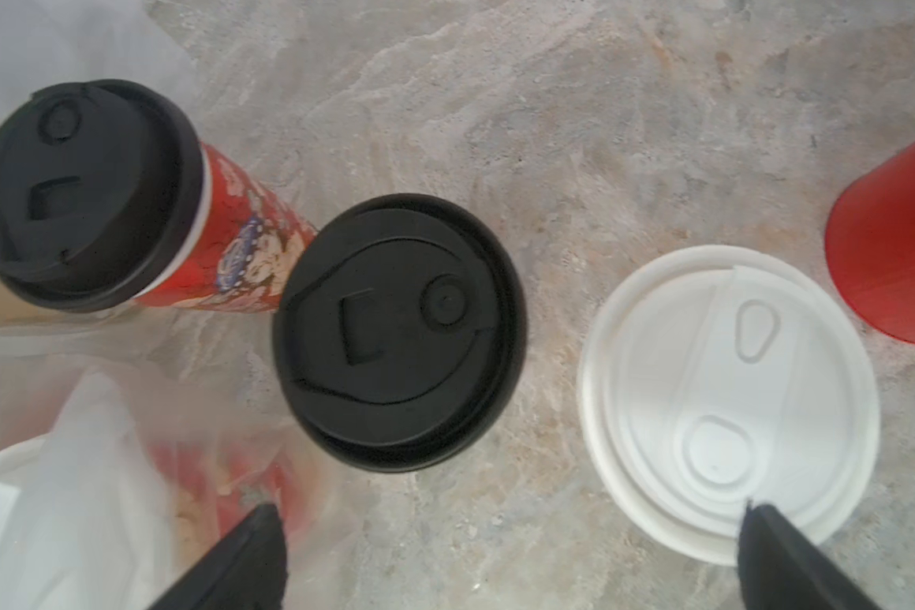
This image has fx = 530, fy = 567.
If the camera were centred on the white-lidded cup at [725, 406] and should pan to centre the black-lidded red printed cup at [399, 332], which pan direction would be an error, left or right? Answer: right
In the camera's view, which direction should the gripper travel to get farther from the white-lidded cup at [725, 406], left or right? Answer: left
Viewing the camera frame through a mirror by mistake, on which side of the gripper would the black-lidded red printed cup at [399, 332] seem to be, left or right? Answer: right
